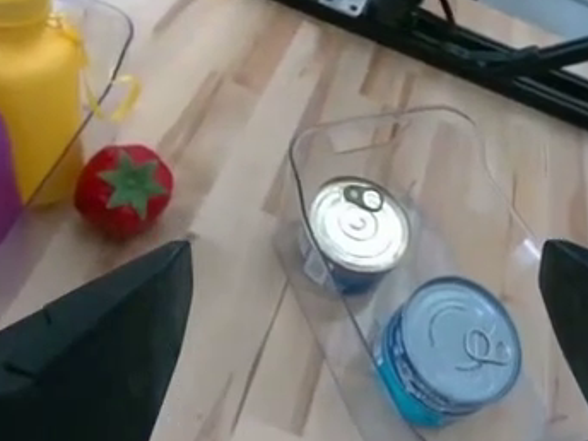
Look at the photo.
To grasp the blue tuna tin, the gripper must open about 9.9 cm.
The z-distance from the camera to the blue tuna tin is 36.2 cm.
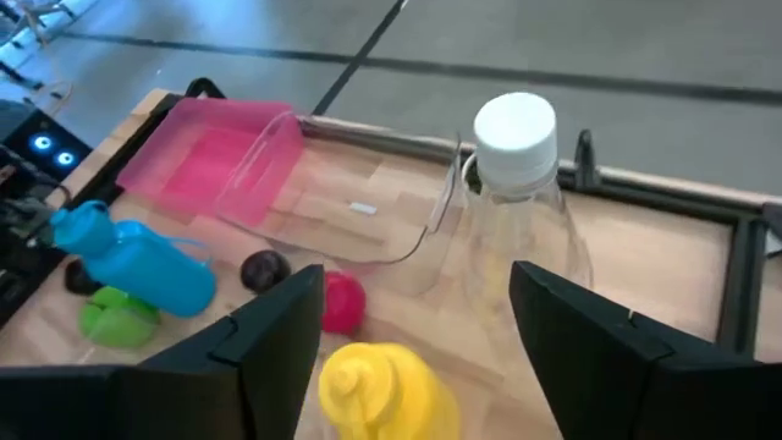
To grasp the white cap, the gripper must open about 2.7 cm.
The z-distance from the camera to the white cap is 14.4 cm.
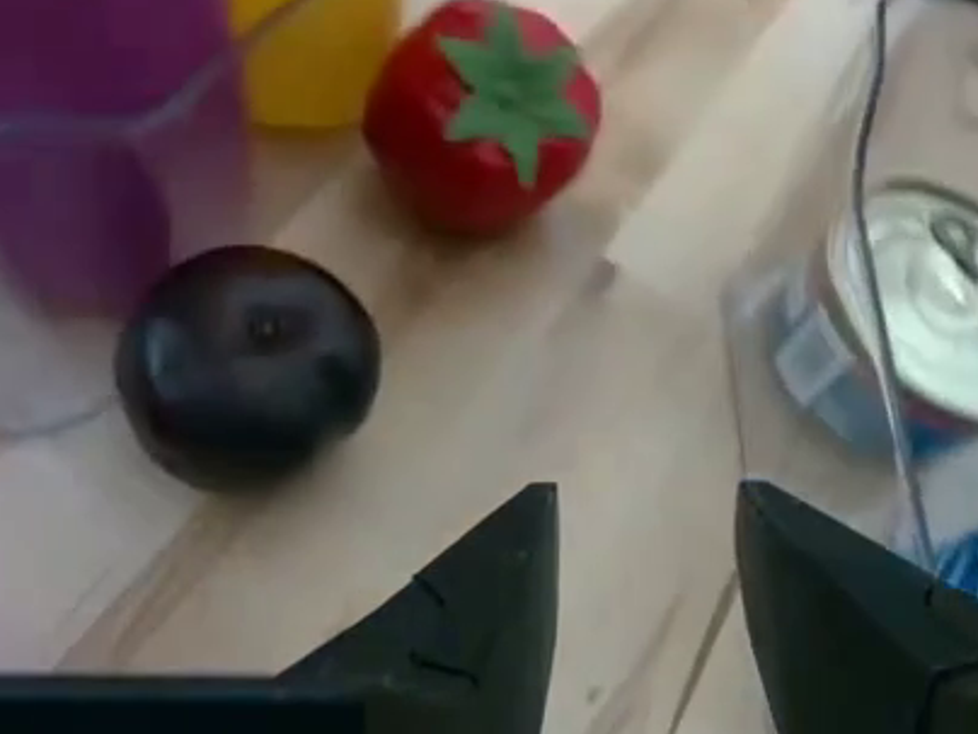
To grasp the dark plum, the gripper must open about 5.4 cm.
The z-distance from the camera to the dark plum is 16.3 cm.
